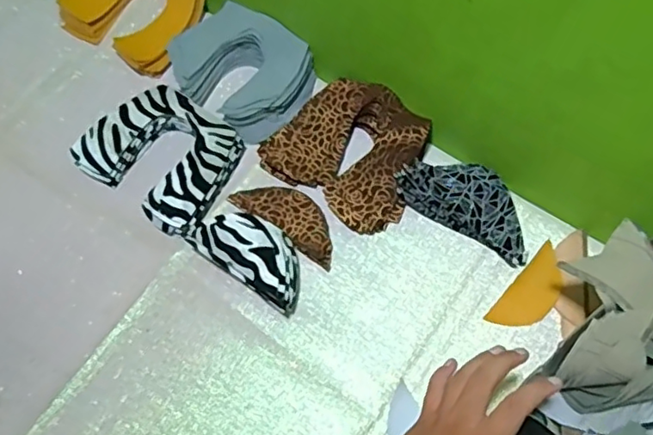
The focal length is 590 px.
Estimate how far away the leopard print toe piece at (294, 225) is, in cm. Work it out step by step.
Opposite edges: (229, 195), (331, 267)
Actual size ≈ 13.0 cm
Size in the image = sqrt((331 - 229)^2 + (267 - 195)^2) = 125 px
Depth = focal length * actual size / size in the image = 590 * 13.0 / 125 = 61.4 cm
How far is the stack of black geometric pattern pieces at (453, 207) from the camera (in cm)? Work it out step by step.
Opposite edges: (396, 177), (526, 252)
Actual size ≈ 15.6 cm
Size in the image = sqrt((526 - 396)^2 + (252 - 177)^2) = 150 px
Depth = focal length * actual size / size in the image = 590 * 15.6 / 150 = 61.4 cm
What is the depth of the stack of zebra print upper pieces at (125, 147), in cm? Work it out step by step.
Opposite edges: (98, 119), (213, 204)
Actual size ≈ 15.5 cm
Size in the image = sqrt((213 - 98)^2 + (204 - 119)^2) = 143 px
Depth = focal length * actual size / size in the image = 590 * 15.5 / 143 = 64.0 cm
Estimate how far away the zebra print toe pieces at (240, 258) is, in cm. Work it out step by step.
Opposite edges: (192, 230), (297, 306)
Actual size ≈ 12.8 cm
Size in the image = sqrt((297 - 192)^2 + (306 - 230)^2) = 130 px
Depth = focal length * actual size / size in the image = 590 * 12.8 / 130 = 58.1 cm
